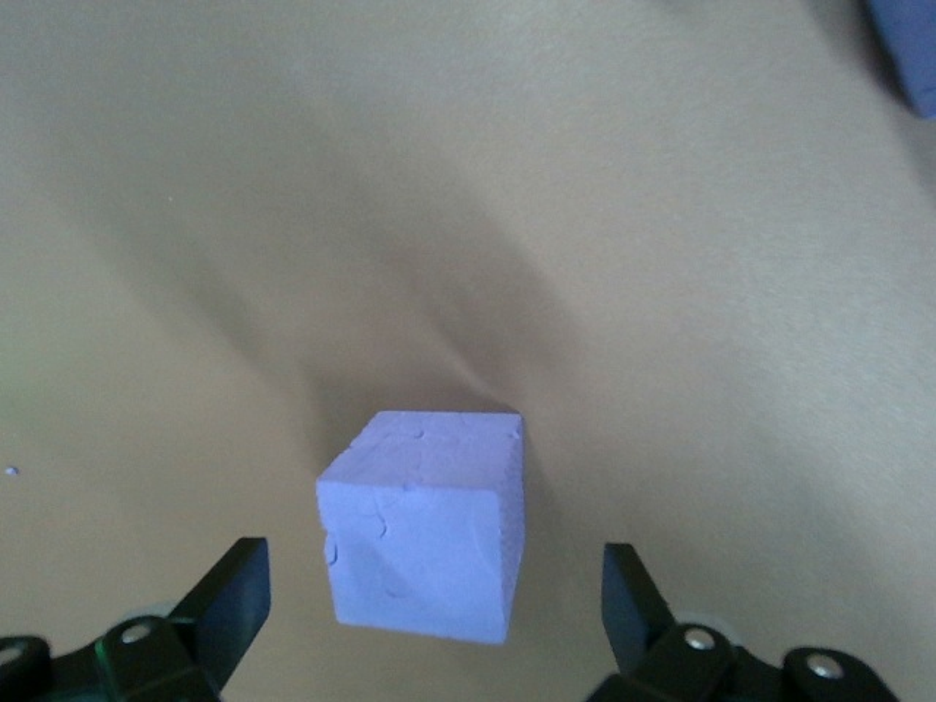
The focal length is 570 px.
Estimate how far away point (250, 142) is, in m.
0.211
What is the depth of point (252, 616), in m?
0.140
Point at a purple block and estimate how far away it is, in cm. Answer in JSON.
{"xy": [427, 544], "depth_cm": 18.1}
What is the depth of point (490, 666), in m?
0.267
